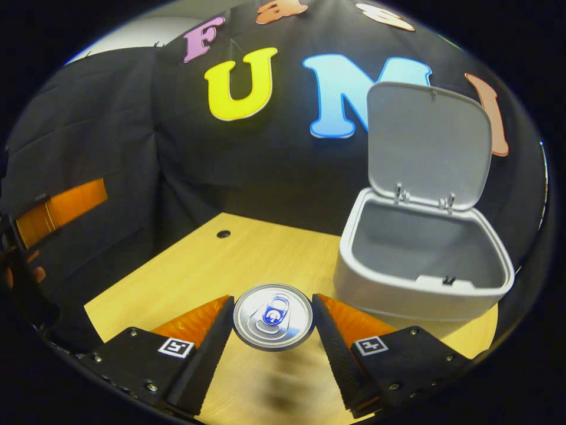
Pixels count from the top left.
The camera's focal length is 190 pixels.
For the spot at column 243, row 351 and the silver pop can at column 273, row 317, which is farther from the camera? Answer: the spot at column 243, row 351
For the spot at column 301, row 133 and the spot at column 422, row 202, which is farther from the camera? Answer: the spot at column 301, row 133
For the spot at column 412, row 163 and the white desktop bin at column 365, row 283, which is farther from the camera? Answer: the spot at column 412, row 163
For the spot at column 163, row 254 and the spot at column 375, row 120, which is farther from the camera? Answer: the spot at column 163, row 254
What's the camera depth reading for the spot at column 332, row 245? Give it in centimetres. Answer: 55.8 centimetres
Please compute the straight-line distance between the white desktop bin at column 365, row 283 and the spot at column 422, row 202. Give it in centimetres. Answer: 19.1 centimetres
